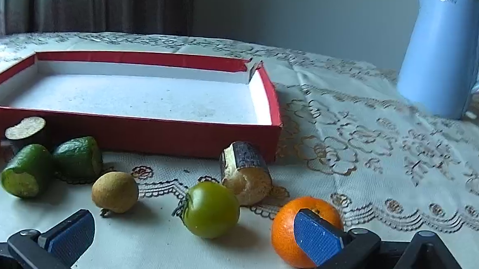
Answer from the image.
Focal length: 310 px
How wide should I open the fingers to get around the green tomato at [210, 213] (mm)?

Probably around 33 mm.

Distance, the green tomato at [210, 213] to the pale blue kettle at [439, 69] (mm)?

I get 477 mm.

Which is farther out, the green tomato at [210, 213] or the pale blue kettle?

The more distant is the pale blue kettle.

